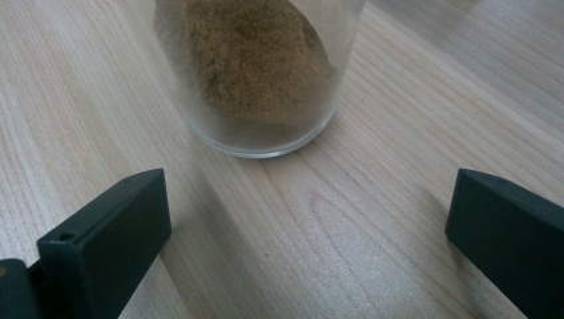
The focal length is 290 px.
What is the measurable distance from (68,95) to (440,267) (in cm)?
18.1

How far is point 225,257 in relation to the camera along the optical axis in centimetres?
10.6

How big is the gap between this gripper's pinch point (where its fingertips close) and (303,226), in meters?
0.02

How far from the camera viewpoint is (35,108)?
0.454ft

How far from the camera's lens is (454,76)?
14.1 centimetres

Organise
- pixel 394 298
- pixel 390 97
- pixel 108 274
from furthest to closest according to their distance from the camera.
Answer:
pixel 390 97, pixel 394 298, pixel 108 274

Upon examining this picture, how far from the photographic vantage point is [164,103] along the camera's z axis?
13.8 cm

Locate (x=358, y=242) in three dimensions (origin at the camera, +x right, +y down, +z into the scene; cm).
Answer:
(2.8, 3.1, 10.7)

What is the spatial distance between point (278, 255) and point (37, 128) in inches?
4.95

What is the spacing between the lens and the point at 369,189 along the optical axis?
0.381 ft

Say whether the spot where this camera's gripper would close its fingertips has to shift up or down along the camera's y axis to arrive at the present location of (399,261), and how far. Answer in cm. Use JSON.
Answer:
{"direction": "down", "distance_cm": 3.0}

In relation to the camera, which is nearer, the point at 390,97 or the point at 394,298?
the point at 394,298

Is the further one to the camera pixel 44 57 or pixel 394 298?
pixel 44 57

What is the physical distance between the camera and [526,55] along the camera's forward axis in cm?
14.6

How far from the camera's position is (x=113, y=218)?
6.3cm

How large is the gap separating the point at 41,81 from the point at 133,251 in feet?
0.43

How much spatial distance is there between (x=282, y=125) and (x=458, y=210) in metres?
0.06

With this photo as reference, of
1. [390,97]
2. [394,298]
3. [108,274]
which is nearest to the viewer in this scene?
[108,274]

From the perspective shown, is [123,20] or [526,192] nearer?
[526,192]

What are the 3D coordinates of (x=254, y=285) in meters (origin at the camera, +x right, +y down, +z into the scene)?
(-0.009, 0.044, 0.101)

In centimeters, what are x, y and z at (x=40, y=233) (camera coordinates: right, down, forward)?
(-9.3, 2.9, 11.1)

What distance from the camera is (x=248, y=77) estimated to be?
0.279ft

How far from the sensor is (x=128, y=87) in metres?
0.14

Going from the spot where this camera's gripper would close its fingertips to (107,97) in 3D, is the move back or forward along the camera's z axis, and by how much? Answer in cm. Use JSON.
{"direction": "forward", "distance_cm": 2.8}

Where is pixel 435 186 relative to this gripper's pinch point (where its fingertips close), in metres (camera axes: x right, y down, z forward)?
(0.053, 0.005, 0.004)

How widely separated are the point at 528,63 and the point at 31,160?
0.24m

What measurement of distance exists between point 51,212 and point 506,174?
185 millimetres
